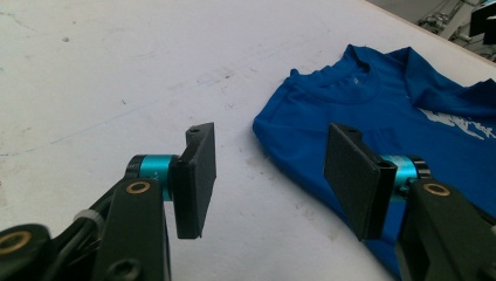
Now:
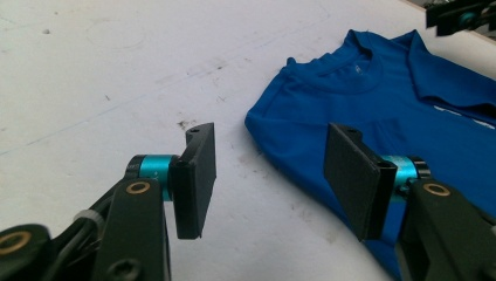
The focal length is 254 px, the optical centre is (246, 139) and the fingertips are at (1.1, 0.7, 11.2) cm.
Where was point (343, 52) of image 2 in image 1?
[342, 65]
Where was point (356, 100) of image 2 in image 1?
[355, 109]
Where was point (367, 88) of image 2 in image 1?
[365, 99]
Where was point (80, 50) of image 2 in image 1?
[97, 58]
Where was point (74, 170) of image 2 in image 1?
[95, 167]
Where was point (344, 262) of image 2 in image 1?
[345, 258]
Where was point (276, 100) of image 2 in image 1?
[281, 107]
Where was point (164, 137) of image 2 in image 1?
[177, 139]
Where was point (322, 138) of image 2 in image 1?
[323, 142]
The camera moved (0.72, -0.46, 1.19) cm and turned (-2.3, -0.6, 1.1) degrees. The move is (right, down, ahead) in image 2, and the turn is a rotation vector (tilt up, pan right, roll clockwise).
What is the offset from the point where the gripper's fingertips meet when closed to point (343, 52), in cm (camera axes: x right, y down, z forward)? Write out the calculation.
In image 1: (342, 65)
Lens distortion: small
Without the rotation = (342, 65) rotated by (2.3, 0.6, -1.1) degrees = (345, 52)
Parallax in x = 345 − 343 = 2 px, too small to triangulate
Depth ≈ 28.8 cm
Right of the camera = (x − centre x) × depth ÷ focal length = (343 − 246) × 28.8 ÷ 254 = 11.0 cm
Down from the camera = (y − centre y) × depth ÷ focal length = (52 − 139) × 28.8 ÷ 254 = -9.9 cm
From the fingertips = (right, down, depth) − fingertips = (11.0, -9.9, 28.8) − (1.1, 0.7, 11.2) = (9.9, -10.6, 17.6) cm
Between the fingers? no
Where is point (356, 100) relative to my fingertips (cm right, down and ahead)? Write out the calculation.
In image 1: (355, 109)
Lens distortion: small
Without the rotation = (355, 109) rotated by (2.3, 0.6, -1.1) degrees = (358, 96)
Parallax in y = 96 − 100 = -4 px, too small to triangulate
Depth ≈ 23.0 cm
Right of the camera = (x − centre x) × depth ÷ focal length = (356 − 246) × 23.0 ÷ 254 = 10.0 cm
Down from the camera = (y − centre y) × depth ÷ focal length = (100 − 139) × 23.0 ÷ 254 = -3.5 cm
From the fingertips = (right, down, depth) − fingertips = (10.0, -3.5, 23.0) − (1.1, 0.7, 11.2) = (8.9, -4.2, 11.8) cm
Between the fingers? no
